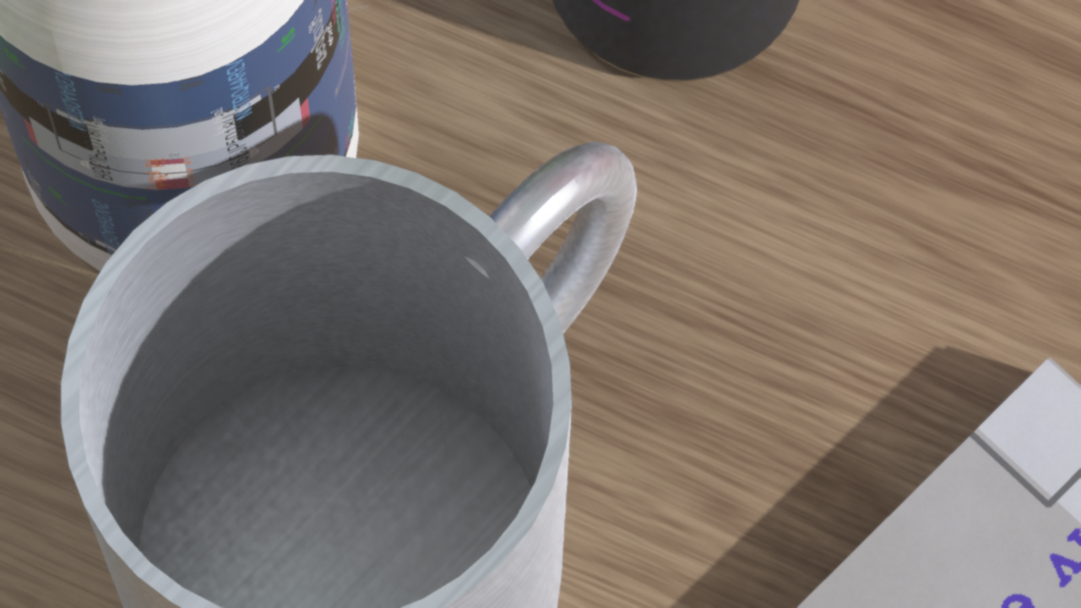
What's the distance from my viewpoint to the mug near (x=339, y=387)?
(1) 735 mm
(2) 2172 mm
(3) 1263 mm
1
Quick sanity check: point (x=19, y=139) more than 540 mm out from the camera?
(1) No
(2) Yes
2
What's the distance between the mug near (x=339, y=387) and point (x=335, y=200)?
(1) 132 mm
(2) 66 mm
(3) 187 mm
(4) 93 mm
4
Distance from camera to point (x=335, y=200): does it exceed 300 mm?
(1) Yes
(2) No
1
Is point (x=436, y=169) more than 1000 mm from where the picture was taken?
(1) No
(2) Yes
1
Need depth of point (x=889, y=518) from the camera.
(1) 398 mm
(2) 719 mm
2
Estimate the distance from the camera to point (x=309, y=235).
(1) 2843 mm
(2) 1374 mm
(3) 664 mm
3
